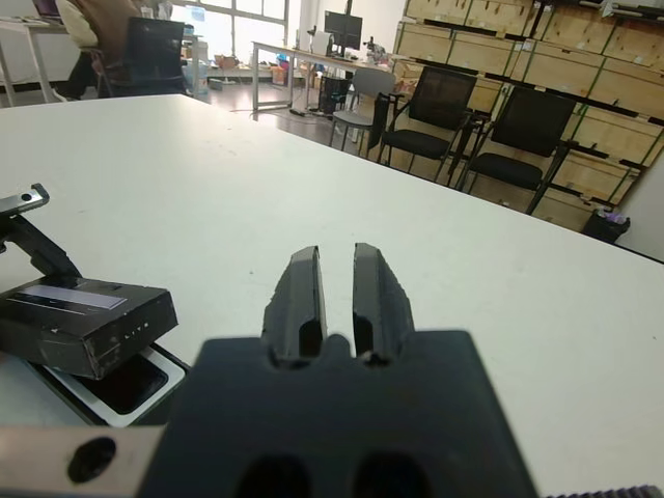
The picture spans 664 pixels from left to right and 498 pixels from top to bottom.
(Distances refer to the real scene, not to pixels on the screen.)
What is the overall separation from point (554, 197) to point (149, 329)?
9.116 feet

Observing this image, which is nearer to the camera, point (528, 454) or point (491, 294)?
point (528, 454)

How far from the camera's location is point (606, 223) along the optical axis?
200.3cm

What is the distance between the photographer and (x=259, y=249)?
0.328 metres

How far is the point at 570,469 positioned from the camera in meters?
0.190

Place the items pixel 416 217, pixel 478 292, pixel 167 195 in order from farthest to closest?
pixel 416 217, pixel 167 195, pixel 478 292

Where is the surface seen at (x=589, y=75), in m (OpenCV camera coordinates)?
(1.660, -1.285, 2.020)

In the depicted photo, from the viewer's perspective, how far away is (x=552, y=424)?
214 millimetres

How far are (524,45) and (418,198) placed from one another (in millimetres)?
2591

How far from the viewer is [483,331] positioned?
0.281 metres

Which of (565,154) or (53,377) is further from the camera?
(565,154)

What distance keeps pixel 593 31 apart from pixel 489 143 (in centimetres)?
95.7

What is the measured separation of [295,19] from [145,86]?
3497mm

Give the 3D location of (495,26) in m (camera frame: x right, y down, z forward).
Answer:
(1.204, -1.895, 2.396)

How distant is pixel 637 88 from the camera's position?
1.897m

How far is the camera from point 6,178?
35.3cm

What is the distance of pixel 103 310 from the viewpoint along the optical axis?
0.529 ft

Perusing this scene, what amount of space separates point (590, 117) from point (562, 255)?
234.2 centimetres

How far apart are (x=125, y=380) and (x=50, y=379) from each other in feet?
0.127

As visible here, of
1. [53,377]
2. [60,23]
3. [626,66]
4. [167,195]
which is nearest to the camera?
[53,377]

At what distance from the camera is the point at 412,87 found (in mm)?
2735

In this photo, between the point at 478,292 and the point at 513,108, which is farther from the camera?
the point at 513,108

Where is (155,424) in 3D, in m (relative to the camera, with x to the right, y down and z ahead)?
(-0.099, 0.083, 0.160)
